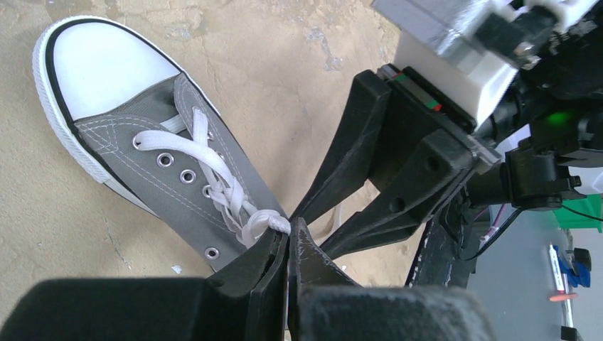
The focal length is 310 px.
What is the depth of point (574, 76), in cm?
15.2
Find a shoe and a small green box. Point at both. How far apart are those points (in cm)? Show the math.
Shoe: at (141, 131), depth ≈ 17.0 cm
Small green box: at (570, 220), depth ≈ 78.2 cm
Difference in the image plane ≈ 79.0 cm
Depth difference = 78.2 - 17.0 = 61.2 cm
Straight-line distance = sqrt(difference in the image plane^2 + depth difference^2) = sqrt(79.0^2 + 61.2^2) = 99.9 cm
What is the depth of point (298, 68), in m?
0.319
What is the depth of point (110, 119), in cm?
16.3
